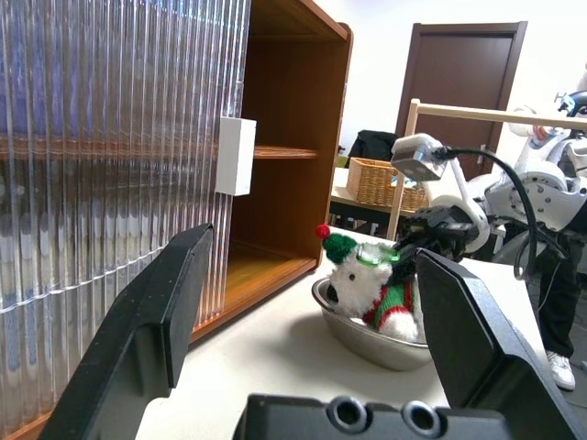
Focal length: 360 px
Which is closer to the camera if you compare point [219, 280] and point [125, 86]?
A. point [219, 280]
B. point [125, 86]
B

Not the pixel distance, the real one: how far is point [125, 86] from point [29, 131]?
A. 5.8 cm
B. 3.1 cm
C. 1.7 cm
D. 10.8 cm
A

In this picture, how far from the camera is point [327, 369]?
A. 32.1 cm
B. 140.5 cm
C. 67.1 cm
A

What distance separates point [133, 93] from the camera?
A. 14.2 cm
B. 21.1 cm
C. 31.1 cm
B

